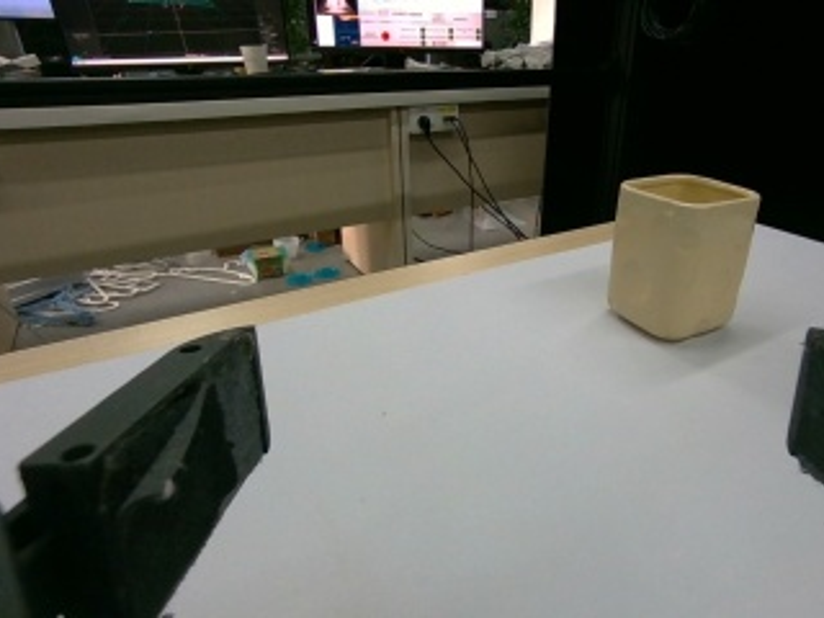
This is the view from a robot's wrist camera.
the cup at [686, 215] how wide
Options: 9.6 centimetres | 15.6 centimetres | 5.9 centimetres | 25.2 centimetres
9.6 centimetres

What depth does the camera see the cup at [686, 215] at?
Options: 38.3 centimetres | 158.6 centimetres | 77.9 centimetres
38.3 centimetres

